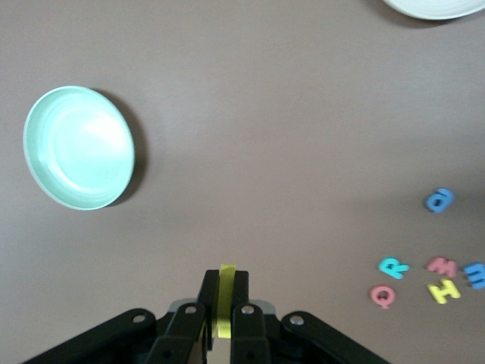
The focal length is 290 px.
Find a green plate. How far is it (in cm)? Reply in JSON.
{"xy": [78, 142], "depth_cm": 49.1}
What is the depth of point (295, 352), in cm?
10.6
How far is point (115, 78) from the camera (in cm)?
46.0
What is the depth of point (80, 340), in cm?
9.6
